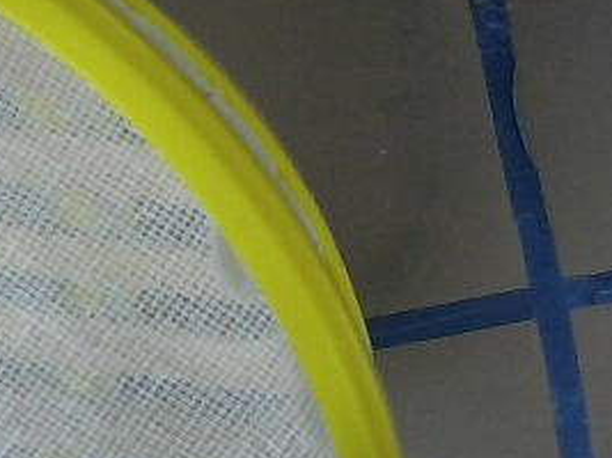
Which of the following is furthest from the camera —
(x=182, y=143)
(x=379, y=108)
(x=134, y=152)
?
(x=379, y=108)

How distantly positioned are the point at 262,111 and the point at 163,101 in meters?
0.196

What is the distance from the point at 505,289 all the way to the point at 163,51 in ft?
0.706

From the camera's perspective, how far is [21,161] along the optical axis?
6.21 inches

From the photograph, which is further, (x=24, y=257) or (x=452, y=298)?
(x=452, y=298)

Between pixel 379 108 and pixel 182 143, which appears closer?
pixel 182 143

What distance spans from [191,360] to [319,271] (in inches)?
1.60

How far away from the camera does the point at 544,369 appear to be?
32.8cm

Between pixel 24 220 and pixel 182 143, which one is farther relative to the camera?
pixel 24 220

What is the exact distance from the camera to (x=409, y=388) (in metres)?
0.331

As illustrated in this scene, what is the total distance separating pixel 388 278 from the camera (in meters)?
0.325

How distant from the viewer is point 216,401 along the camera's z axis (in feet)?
0.540

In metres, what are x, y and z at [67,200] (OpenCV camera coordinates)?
(-0.036, -0.004, 0.159)

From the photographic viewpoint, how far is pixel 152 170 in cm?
15.6

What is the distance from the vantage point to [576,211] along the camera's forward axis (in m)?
0.320

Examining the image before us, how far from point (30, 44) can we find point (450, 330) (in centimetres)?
20.3

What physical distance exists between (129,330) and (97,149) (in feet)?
0.094

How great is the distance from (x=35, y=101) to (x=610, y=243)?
21.3cm

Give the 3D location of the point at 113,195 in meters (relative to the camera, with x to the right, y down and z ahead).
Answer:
(-0.029, -0.005, 0.158)

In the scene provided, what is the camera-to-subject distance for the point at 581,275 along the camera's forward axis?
323mm

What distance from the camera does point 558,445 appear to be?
0.332 meters

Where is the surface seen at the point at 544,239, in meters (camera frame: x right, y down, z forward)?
(0.072, 0.003, 0.322)

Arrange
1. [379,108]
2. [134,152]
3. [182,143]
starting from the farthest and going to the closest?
[379,108] > [134,152] > [182,143]
